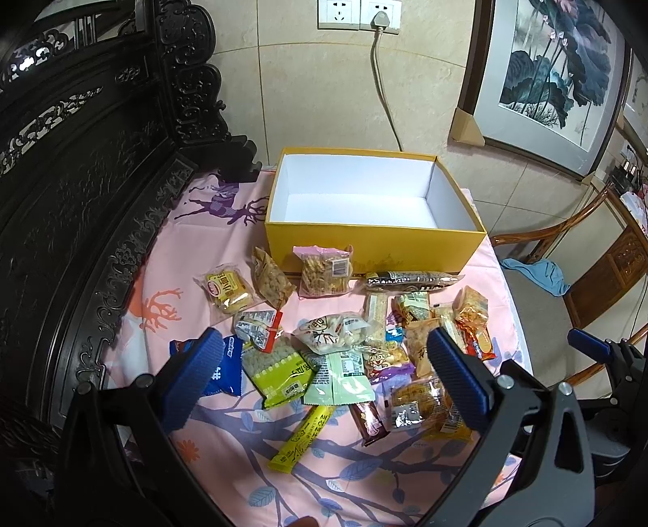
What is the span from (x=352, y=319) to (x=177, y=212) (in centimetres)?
47.0

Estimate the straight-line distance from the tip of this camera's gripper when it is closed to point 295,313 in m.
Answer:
0.25

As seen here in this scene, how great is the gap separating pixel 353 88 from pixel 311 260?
1.372ft

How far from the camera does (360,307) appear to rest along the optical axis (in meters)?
0.38

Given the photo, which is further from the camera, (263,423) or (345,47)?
(345,47)

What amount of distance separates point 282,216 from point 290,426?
1.136 feet

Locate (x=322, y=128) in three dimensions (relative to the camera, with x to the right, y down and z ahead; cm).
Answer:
(-0.1, -31.7, 55.1)

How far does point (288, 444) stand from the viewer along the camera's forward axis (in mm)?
231

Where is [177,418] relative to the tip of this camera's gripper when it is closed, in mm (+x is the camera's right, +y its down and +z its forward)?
(-52, 23, -66)

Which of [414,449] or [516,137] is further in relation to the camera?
[516,137]

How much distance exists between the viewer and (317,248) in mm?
325

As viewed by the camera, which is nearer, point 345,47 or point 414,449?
point 414,449

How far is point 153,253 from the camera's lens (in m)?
0.40

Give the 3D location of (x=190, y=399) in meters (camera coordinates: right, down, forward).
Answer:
(-0.051, 0.055, 0.075)

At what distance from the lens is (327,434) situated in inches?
10.14

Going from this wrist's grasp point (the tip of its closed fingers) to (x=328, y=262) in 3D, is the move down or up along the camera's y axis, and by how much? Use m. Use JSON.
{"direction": "up", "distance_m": 0.030}

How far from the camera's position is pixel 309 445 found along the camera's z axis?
238mm

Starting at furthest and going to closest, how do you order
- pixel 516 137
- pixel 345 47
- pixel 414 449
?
pixel 516 137, pixel 345 47, pixel 414 449

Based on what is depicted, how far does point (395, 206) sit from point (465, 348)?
33.0 cm

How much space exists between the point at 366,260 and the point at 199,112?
1.537 ft

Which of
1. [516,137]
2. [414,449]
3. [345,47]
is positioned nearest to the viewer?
[414,449]

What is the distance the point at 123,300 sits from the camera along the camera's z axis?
0.962ft

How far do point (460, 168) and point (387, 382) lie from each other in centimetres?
61.5

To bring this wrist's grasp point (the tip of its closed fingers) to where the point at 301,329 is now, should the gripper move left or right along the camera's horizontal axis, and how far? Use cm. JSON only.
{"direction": "left", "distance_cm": 2.9}

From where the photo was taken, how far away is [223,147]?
49.9cm

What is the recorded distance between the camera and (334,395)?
0.26 meters

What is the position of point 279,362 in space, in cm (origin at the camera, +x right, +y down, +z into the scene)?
(-5.7, 13.6, 30.2)
